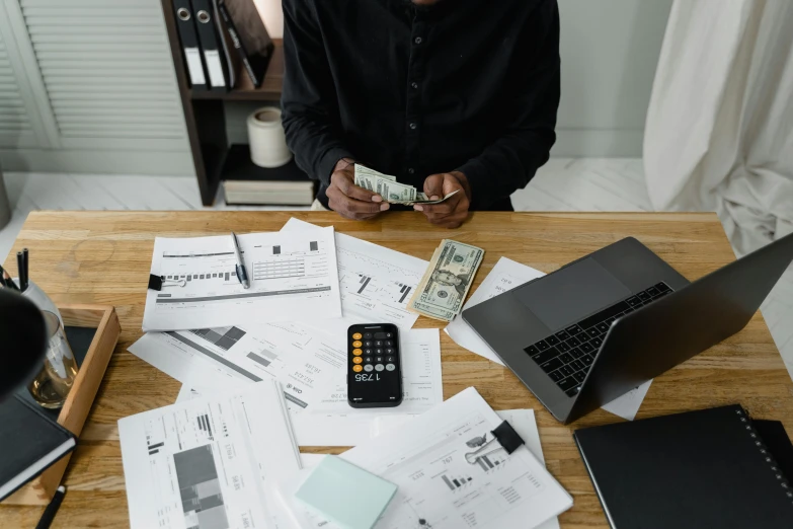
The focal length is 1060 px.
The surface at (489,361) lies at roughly 148 cm from the camera.
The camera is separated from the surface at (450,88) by 182 cm.
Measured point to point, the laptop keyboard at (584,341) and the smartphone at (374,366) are 30 cm apart.
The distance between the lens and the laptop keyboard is 149 cm.
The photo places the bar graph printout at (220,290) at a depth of 156 cm.
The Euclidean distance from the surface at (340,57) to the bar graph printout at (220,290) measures 49 cm.
